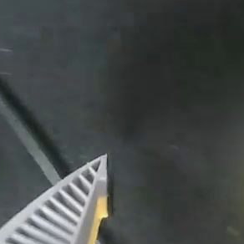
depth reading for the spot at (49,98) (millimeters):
134
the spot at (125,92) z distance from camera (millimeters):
130
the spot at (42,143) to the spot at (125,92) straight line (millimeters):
36
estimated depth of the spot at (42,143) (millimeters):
140
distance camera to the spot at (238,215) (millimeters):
139
